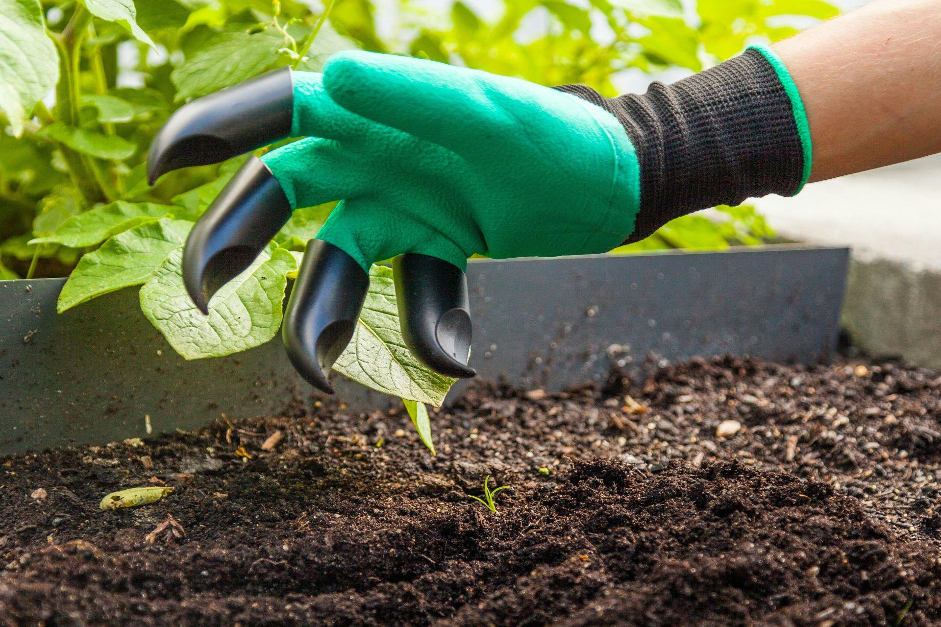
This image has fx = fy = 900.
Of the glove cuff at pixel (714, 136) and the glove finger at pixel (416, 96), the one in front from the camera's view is the glove finger.
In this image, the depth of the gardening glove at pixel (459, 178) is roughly 36 centimeters.
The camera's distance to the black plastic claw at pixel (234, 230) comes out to 32 centimeters.
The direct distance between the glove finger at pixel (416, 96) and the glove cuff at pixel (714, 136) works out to 13 centimeters.
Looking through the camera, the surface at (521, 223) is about 37 centimeters away.
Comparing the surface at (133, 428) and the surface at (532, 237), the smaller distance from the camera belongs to the surface at (532, 237).
